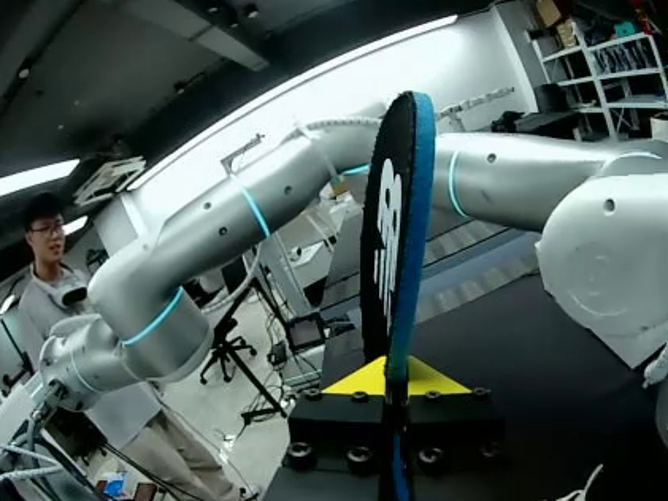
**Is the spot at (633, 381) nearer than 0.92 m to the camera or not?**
Yep

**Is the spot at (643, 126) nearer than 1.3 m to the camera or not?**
Nope

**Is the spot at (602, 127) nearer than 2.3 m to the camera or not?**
Nope

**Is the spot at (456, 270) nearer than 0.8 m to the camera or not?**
Nope

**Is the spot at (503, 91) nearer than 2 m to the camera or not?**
Nope

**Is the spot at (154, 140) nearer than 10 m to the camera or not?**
Yep

